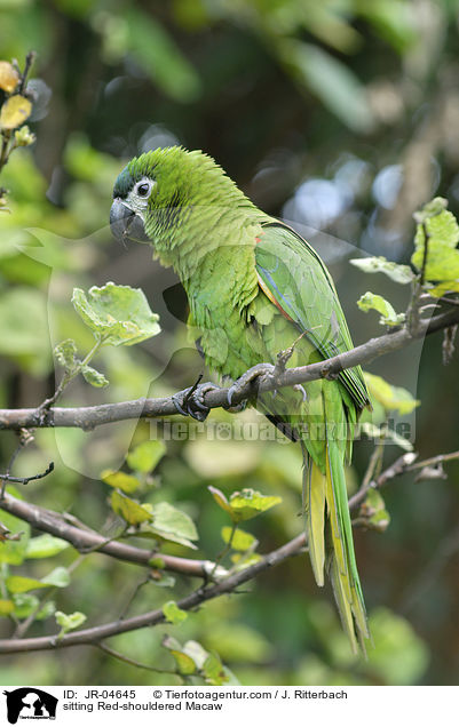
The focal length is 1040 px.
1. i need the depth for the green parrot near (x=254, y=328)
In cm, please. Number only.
58
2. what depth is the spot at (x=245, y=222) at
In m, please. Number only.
0.54
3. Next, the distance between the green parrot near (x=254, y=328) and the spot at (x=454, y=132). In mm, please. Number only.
185
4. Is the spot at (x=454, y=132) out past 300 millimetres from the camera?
Yes.
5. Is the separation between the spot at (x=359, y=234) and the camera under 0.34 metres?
No.
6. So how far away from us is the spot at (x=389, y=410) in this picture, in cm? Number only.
58
